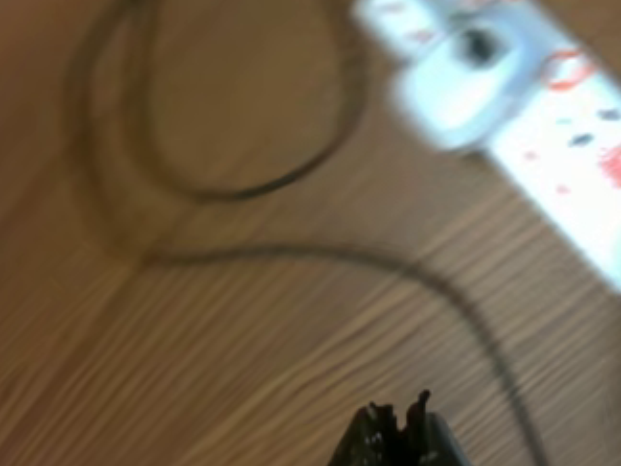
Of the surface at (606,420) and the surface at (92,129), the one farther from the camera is the surface at (92,129).
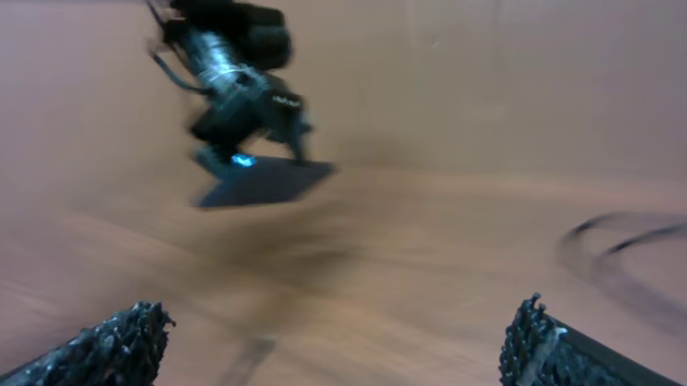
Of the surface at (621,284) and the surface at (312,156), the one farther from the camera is the surface at (312,156).
